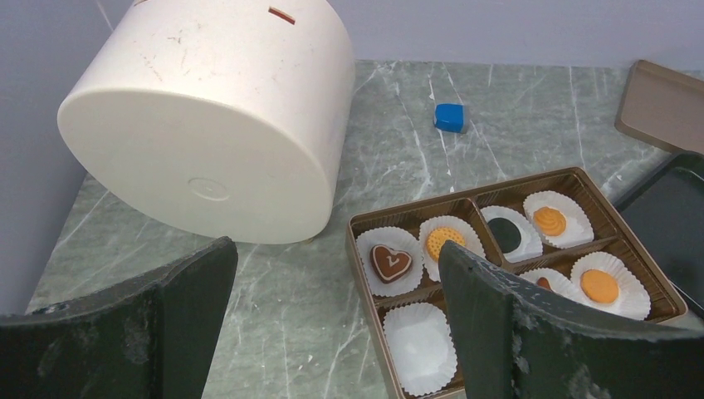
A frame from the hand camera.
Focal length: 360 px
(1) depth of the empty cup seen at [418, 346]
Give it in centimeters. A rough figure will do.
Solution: 38 centimeters
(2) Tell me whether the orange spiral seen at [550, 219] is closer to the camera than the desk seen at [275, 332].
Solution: nope
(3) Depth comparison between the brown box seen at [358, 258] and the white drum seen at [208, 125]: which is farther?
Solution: the brown box
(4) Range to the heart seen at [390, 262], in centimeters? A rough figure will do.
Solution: 42 centimeters
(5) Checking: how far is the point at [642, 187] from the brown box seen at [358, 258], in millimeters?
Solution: 430 millimeters
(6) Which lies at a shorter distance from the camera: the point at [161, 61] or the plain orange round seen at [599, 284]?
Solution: the point at [161, 61]
